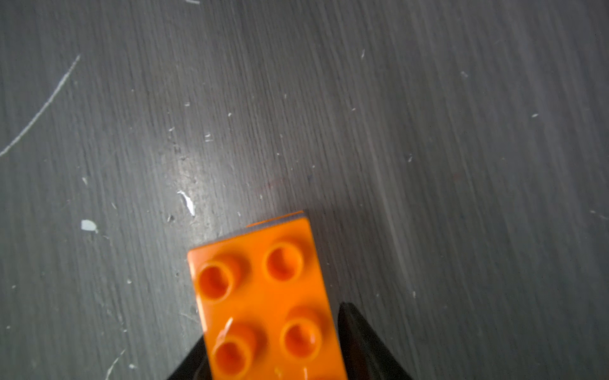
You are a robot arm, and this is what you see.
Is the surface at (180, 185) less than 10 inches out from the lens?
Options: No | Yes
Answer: Yes
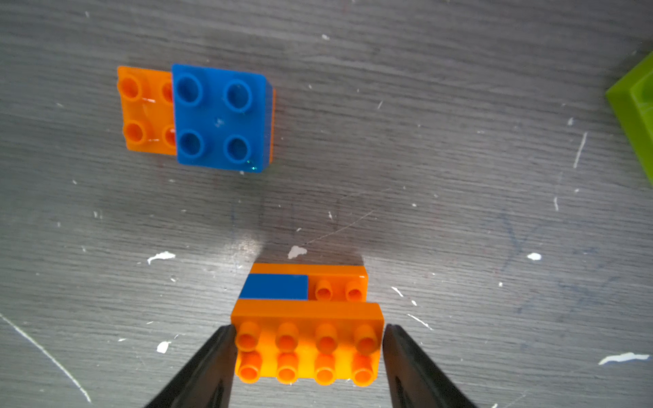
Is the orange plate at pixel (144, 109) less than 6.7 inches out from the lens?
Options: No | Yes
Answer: Yes
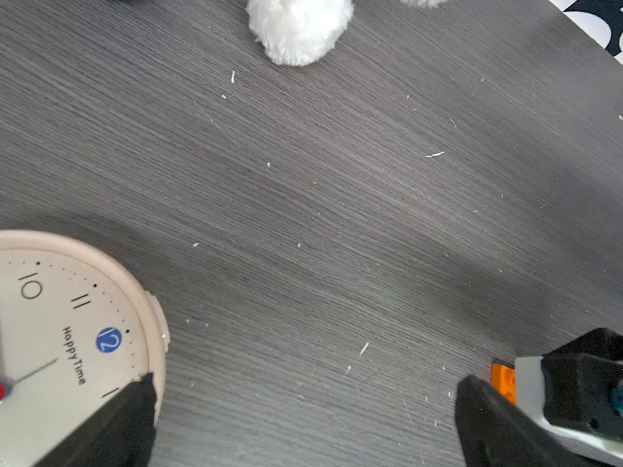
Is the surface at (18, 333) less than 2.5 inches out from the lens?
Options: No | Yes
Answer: No
